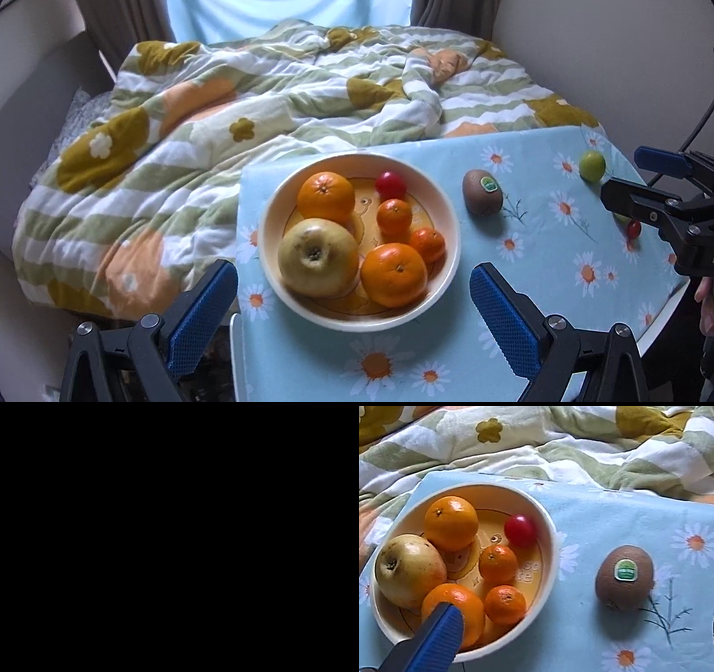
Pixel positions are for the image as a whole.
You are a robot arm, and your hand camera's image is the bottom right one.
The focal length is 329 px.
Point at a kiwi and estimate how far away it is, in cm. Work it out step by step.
Position in the image: (625, 585)
Opposite edges: (612, 608), (639, 547)
Apparent size = √((639 − 612)² + (608 − 547)²) = 67 px
True size ≈ 6.0 cm
Distance from the camera = focal length × true size / apparent size = 329 × 6.0 / 67 = 29.5 cm
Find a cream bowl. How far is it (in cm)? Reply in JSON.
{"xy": [550, 552], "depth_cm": 29.5}
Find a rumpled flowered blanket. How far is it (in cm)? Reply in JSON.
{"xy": [558, 421], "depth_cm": 73.9}
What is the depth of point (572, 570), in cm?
32.0
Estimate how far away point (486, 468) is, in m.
0.709
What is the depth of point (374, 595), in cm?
26.7
